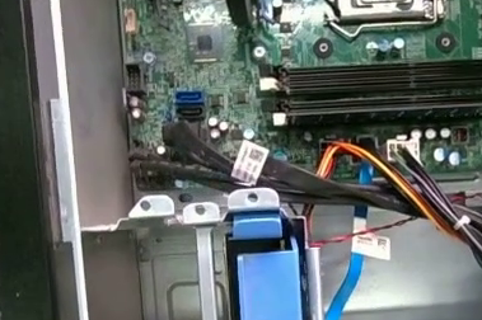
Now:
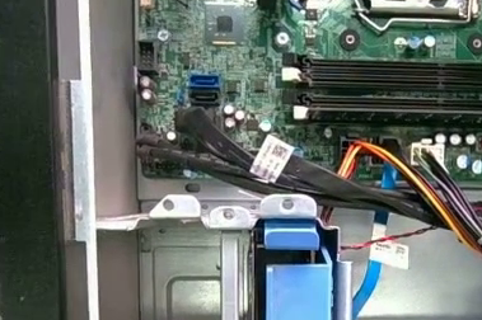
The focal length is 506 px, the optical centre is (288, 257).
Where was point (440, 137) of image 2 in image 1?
[416, 133]
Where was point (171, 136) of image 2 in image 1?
[160, 150]
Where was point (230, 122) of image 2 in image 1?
[215, 133]
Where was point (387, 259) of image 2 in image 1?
[368, 251]
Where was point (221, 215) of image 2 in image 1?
[193, 211]
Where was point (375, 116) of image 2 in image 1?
[351, 117]
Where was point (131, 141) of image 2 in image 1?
[124, 157]
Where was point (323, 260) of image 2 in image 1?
[290, 247]
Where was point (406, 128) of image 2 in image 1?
[383, 127]
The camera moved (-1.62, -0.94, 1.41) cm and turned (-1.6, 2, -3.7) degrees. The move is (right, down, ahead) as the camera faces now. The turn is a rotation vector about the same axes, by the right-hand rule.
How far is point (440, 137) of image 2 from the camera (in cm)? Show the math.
Match in image 1: (416, 133)
Lens distortion: small
With the camera's turn undone = (416, 133) rotated by (1.6, -2, 3.7) degrees = (406, 127)
Shift in x = 406 − 440 = -34 px
Pixels from centre = 406 − 288 = 118 px
Depth = (focal length × move right − pixels from centre × move ahead) / shift = (506 × (-1.62) − 118 × 1.41) / (-34) = (-819.72 − 166.38) / (-34) = -986.1 / (-34) = 29.0 cm
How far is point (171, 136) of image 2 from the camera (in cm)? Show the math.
Match in image 1: (160, 150)
Lens distortion: small
With the camera's turn undone = (160, 150) rotated by (1.6, -2, 3.7) degrees = (148, 125)
Shift in x = 148 − 171 = -23 px
Pixels from centre = 148 − 288 = -140 px
Depth = (focal length × move right − pixels from centre × move ahead) / shift = (506 × (-1.62) − (-140) × 1.41) / (-23) = (-819.72 − (-197.4)) / (-23) = -622.32 / (-23) = 27.1 cm
